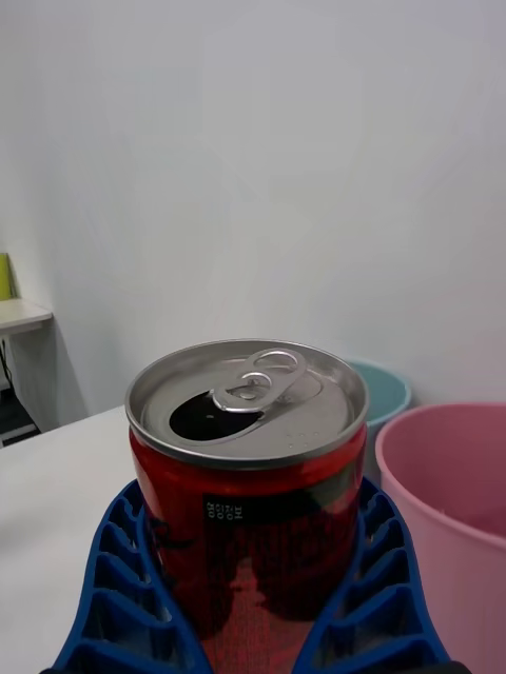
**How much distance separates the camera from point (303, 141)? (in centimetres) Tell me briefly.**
Point (303, 141) is at a depth of 44.0 cm.

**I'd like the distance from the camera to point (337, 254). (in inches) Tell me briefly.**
The distance from the camera to point (337, 254) is 17.3 in.

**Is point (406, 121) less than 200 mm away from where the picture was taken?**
no

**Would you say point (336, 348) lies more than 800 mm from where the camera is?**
no

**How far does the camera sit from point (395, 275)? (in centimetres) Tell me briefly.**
The distance between the lens and point (395, 275) is 39.3 cm.

